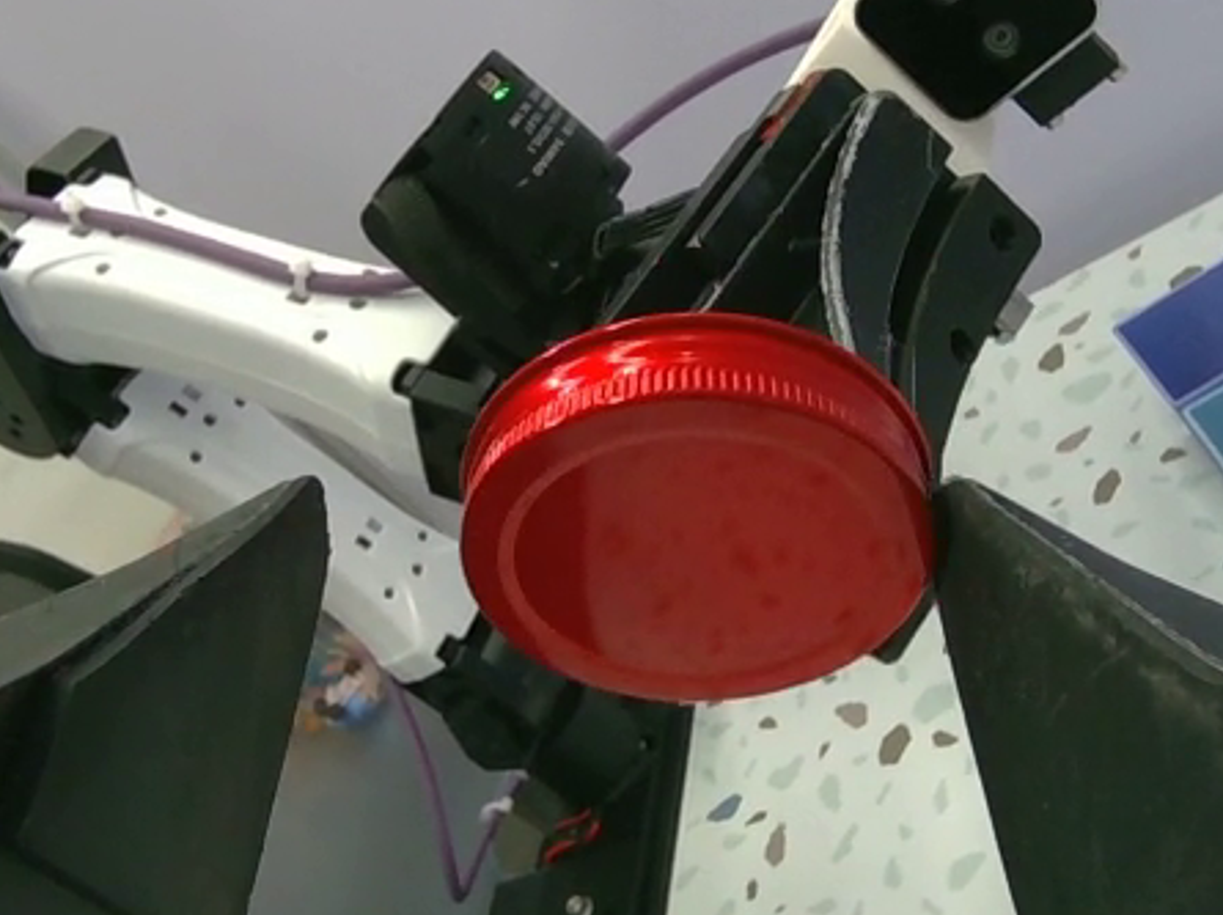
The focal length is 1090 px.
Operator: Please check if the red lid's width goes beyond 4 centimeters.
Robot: Yes
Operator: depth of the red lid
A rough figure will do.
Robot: Around 13 centimeters.
